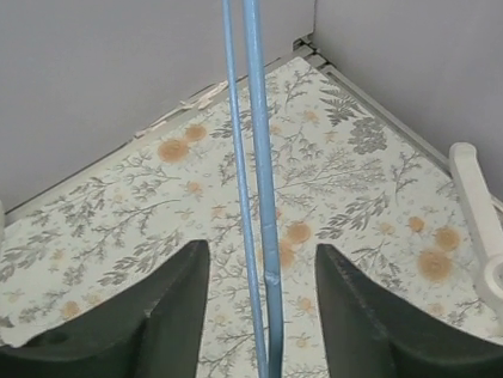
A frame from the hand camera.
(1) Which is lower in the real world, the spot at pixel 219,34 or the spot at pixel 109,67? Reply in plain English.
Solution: The spot at pixel 219,34 is lower.
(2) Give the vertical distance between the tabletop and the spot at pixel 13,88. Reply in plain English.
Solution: It's 14.1 cm up.
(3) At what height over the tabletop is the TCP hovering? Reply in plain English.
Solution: The tips are 35.9 cm up.
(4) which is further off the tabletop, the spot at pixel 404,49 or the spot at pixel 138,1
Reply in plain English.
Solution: The spot at pixel 138,1 is higher.
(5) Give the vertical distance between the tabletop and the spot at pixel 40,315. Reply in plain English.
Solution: It's 0.0 cm up.
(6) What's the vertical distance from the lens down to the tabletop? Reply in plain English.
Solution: It's 49.5 cm up.
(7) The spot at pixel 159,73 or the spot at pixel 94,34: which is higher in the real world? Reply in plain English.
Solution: The spot at pixel 94,34 is higher.
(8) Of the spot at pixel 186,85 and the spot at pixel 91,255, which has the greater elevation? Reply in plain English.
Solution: The spot at pixel 186,85 is higher.
